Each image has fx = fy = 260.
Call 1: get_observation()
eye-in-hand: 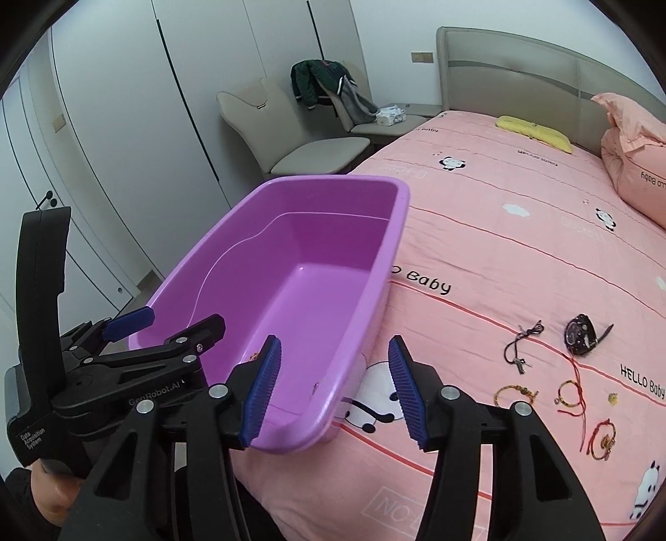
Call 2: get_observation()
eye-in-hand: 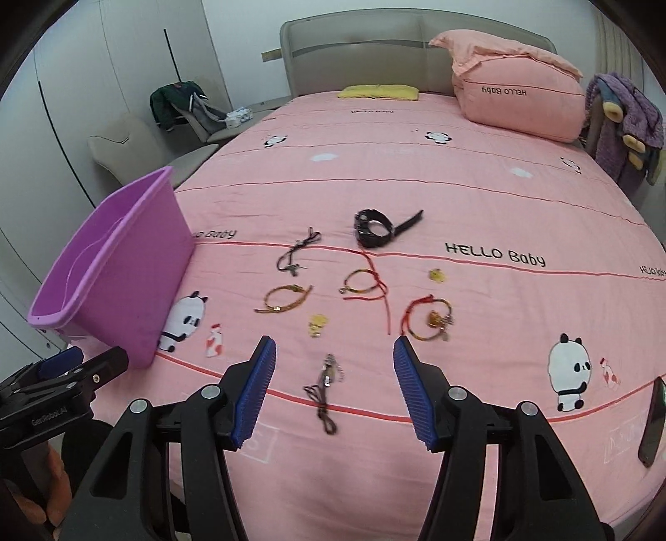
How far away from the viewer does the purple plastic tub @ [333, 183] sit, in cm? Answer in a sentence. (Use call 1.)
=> The camera is 37.4 centimeters from the purple plastic tub @ [333, 183].
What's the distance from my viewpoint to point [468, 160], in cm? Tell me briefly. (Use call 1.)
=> Looks like 73.4 centimeters.
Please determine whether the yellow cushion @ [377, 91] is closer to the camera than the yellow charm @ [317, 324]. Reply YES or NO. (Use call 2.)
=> NO
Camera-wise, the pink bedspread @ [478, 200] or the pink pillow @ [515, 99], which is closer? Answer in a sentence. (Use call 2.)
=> It looks like the pink bedspread is nearer.
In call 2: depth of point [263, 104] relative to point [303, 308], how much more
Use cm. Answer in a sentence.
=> My estimate is 121.4 centimeters.
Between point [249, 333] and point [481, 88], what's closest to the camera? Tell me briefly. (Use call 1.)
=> Point [249, 333].
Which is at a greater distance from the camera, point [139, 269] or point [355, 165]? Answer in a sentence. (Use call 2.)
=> Point [355, 165] is the farther one.
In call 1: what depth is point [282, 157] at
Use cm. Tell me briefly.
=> Looks like 113.4 centimeters.
